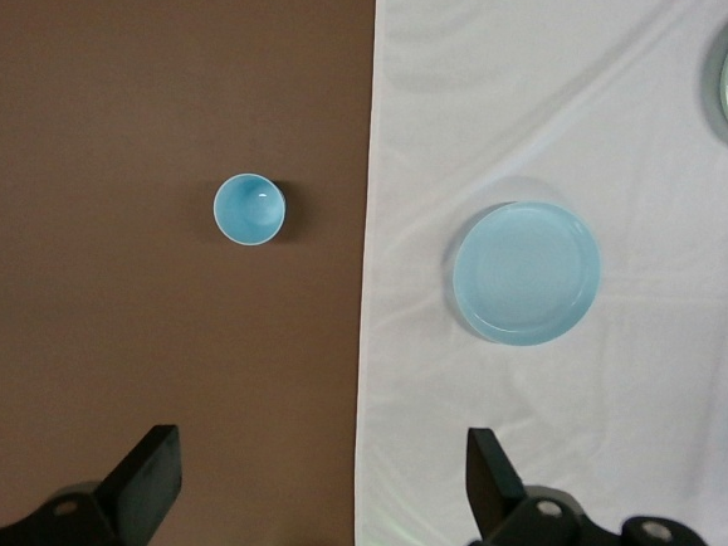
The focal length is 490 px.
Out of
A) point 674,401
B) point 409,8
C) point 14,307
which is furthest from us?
point 674,401

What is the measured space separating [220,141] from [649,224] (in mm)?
542

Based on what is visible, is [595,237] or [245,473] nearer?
[595,237]

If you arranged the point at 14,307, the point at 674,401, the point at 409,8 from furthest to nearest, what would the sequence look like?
the point at 674,401 → the point at 14,307 → the point at 409,8

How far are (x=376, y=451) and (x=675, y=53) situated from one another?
620mm

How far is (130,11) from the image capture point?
1.803ft

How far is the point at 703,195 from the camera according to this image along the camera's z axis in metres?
0.612

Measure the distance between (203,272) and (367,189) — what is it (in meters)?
0.232

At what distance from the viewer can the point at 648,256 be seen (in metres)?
0.624

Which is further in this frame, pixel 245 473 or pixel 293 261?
pixel 245 473

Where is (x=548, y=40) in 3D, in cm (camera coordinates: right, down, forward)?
(21.6, -27.1, 57.0)

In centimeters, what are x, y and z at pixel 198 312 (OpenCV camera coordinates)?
(-21.3, 5.1, 62.1)

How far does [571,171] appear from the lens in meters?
0.600

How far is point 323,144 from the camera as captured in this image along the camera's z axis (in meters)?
0.586

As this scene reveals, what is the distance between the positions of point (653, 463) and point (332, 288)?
51.0cm

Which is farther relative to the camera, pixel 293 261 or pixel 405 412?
pixel 405 412

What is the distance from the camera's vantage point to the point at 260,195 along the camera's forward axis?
58.0 centimetres

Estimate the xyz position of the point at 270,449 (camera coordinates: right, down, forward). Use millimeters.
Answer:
(-127, 241, 661)

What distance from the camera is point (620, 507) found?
2.279ft

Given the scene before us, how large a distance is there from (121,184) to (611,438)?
72.6 cm

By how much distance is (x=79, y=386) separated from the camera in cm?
63.5

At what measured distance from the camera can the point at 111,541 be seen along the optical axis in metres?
0.087

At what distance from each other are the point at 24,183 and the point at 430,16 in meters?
0.527
